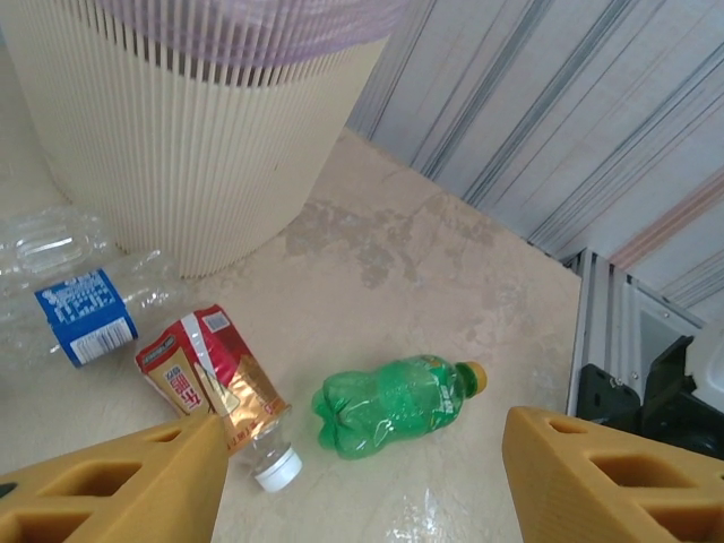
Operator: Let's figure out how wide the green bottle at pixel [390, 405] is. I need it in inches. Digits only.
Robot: 2.2
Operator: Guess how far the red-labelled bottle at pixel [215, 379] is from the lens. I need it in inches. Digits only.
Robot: 10.9
